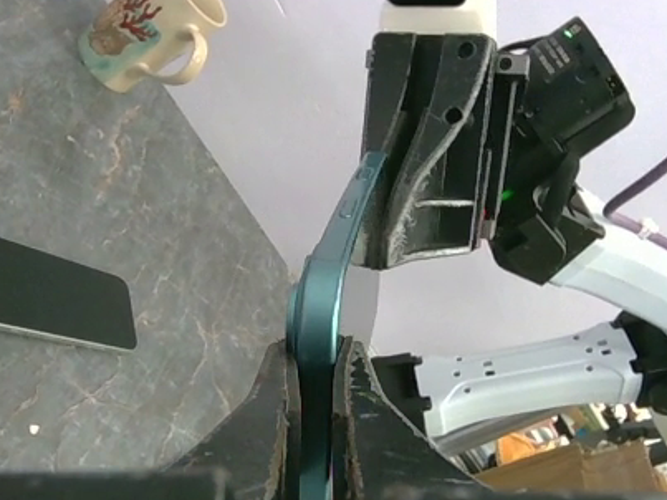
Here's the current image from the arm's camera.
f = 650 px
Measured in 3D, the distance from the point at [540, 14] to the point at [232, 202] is 41.7 cm.
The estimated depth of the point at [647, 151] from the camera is 76.1 cm.
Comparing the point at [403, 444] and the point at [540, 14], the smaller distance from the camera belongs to the point at [403, 444].
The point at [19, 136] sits 53.9 cm from the camera.
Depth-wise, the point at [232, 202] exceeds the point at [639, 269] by 33.4 cm.
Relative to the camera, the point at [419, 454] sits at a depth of 8.3 cm.
